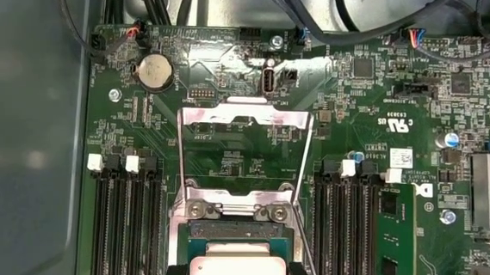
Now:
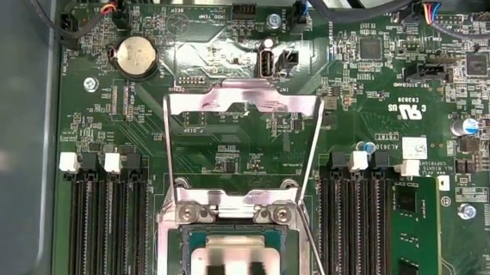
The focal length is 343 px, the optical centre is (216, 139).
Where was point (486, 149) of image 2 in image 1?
[468, 160]
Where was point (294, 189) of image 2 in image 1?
[290, 191]
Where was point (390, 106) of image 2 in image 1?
[380, 120]
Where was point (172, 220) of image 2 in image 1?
[182, 215]
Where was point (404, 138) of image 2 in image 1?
[392, 149]
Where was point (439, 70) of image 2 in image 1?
[424, 88]
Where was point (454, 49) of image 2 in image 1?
[440, 69]
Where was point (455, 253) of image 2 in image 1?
[437, 254]
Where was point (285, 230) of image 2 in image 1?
[281, 228]
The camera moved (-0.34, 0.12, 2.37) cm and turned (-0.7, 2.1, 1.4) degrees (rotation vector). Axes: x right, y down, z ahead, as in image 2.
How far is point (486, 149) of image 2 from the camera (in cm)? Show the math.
In image 1: (468, 160)
Lens distortion: small
Corrected for the turn = (468, 160) rotated by (0.7, -2.1, -1.4) degrees = (449, 149)
Parallax in x = 449 - 486 = -37 px
Pixels from centre = 449 - 216 = 233 px
Depth = (focal length × move right - pixels from centre × move ahead) / parallax = (343 × (-0.34) - 233 × 2.37) / (-37) = (-116.62 - 552.21) / (-37) = -668.83 / (-37) = 18.1 cm
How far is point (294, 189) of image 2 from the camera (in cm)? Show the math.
In image 1: (290, 191)
Lens distortion: small
Corrected for the turn = (290, 191) rotated by (0.7, -2.1, -1.4) degrees = (278, 185)
Parallax in x = 278 - 294 = -16 px
Pixels from centre = 278 - 216 = 62 px
Depth = (focal length × move right - pixels from centre × move ahead) / parallax = (343 × (-0.34) - 62 × 2.37) / (-16) = (-116.62 - 146.94) / (-16) = -263.56 / (-16) = 16.5 cm
